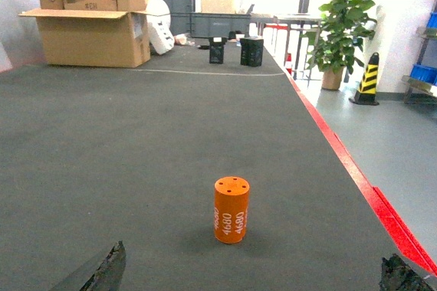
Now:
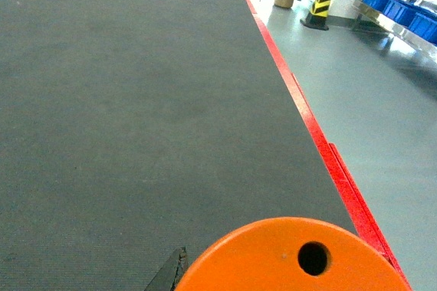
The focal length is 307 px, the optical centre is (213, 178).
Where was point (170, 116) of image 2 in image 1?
[224, 169]
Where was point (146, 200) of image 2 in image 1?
[203, 228]
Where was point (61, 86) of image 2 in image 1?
[138, 150]
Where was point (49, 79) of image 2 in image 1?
[129, 146]
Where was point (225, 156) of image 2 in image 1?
[271, 197]
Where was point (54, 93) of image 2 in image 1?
[132, 155]
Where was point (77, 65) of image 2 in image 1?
[151, 136]
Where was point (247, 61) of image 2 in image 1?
[292, 126]
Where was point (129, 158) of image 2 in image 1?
[189, 199]
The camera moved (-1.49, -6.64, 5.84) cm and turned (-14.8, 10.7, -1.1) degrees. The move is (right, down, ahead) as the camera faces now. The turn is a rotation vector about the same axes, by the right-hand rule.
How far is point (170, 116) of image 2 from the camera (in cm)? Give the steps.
Same point in image 1: (224, 169)
Lens distortion: small
Without the rotation = (224, 169) rotated by (14.8, -10.7, 1.1) degrees = (166, 86)
Disparity in y = 86 - 116 = -30 px
Pixels from centre = 86 - 178 = -92 px
Depth = (focal length * move down - pixels from centre * move ahead) / disparity = (307 * (-6.64) - (-92) * 5.84) / (-30) = (-2038.48 - (-537.28)) / (-30) = -1501.2 / (-30) = 50.0 cm
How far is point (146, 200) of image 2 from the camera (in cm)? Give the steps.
Same point in image 1: (203, 228)
Lens distortion: small
Without the rotation = (203, 228) rotated by (14.8, -10.7, 1.1) degrees = (144, 147)
Disparity in y = 147 - 200 = -53 px
Pixels from centre = 147 - 178 = -31 px
Depth = (focal length * move down - pixels from centre * move ahead) / disparity = (307 * (-6.64) - (-31) * 5.84) / (-53) = (-2038.48 - (-181.04)) / (-53) = -1857.44 / (-53) = 35.0 cm
